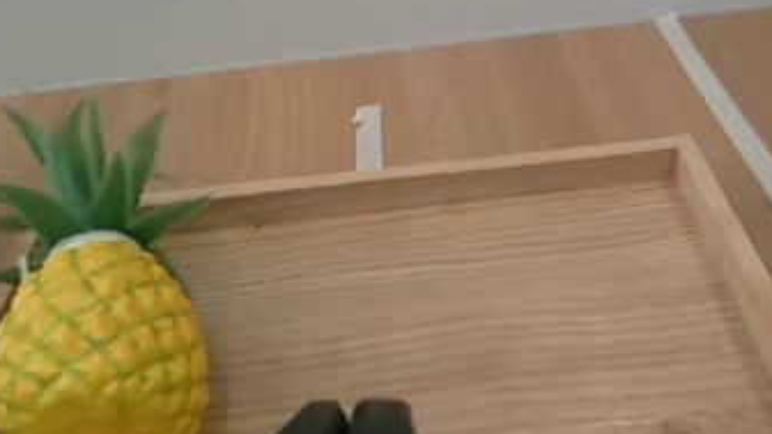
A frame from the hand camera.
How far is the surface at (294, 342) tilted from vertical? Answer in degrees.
89°
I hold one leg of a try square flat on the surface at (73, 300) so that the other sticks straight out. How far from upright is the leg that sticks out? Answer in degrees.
8°
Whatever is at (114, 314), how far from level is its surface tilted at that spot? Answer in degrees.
25°
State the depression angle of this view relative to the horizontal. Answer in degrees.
36°
